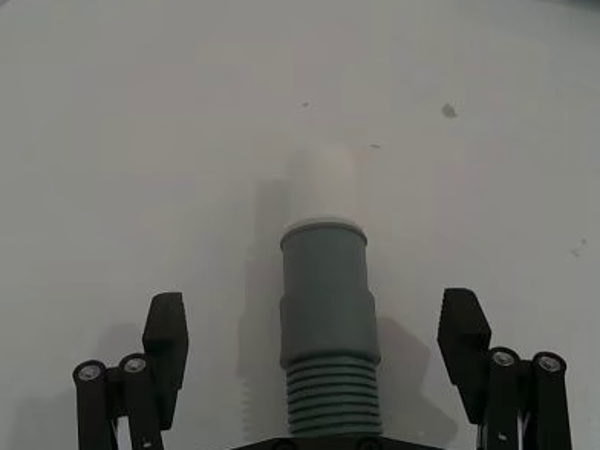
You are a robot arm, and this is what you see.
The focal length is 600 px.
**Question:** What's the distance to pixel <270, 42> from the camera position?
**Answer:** Approximately 0.236 m.

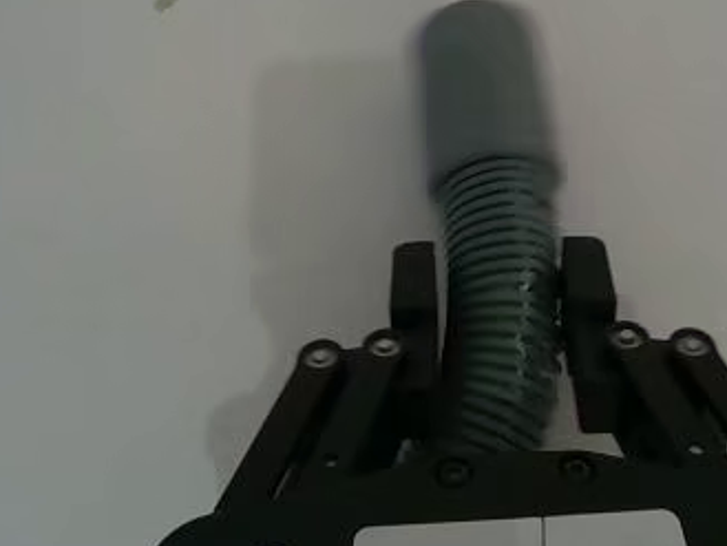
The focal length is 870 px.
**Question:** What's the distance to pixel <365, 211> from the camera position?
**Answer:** Approximately 0.178 m.

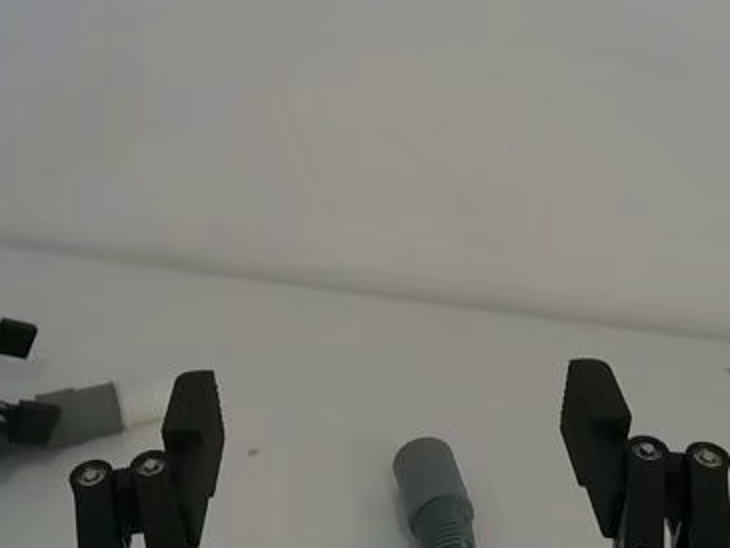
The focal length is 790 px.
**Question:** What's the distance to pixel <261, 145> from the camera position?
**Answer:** Approximately 0.458 m.

